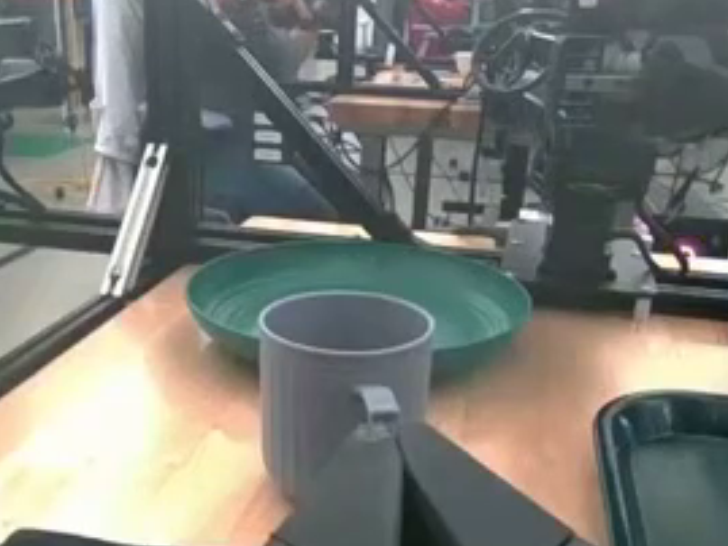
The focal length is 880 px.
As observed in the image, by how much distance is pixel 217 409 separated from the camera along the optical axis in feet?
1.717

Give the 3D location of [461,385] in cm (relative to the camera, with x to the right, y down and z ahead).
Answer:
(6.4, 7.5, 57.8)

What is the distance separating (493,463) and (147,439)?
194 millimetres

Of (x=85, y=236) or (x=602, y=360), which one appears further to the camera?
(x=85, y=236)

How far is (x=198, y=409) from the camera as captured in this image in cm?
52.2

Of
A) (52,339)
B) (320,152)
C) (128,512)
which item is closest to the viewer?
(128,512)

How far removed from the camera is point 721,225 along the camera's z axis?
312.0 cm

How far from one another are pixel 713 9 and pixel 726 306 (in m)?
0.268

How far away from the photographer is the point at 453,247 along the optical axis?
2.744ft

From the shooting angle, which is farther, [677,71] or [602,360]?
[602,360]

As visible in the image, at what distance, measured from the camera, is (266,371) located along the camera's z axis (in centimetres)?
41.7

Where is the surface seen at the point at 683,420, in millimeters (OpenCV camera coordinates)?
(188, 88, 520)

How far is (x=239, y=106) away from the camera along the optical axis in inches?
35.23

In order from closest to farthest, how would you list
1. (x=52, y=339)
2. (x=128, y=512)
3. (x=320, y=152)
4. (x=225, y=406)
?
(x=128, y=512), (x=225, y=406), (x=52, y=339), (x=320, y=152)

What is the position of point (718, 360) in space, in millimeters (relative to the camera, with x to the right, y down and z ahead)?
(259, 65, 648)

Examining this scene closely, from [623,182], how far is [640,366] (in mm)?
168

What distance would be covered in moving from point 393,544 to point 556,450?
1.451 ft

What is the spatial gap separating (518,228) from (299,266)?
0.693 ft

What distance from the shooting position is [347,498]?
0.277 ft

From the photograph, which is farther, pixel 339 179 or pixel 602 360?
pixel 339 179

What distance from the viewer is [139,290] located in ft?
2.513

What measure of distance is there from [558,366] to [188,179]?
398 mm

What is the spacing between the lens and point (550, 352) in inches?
25.30
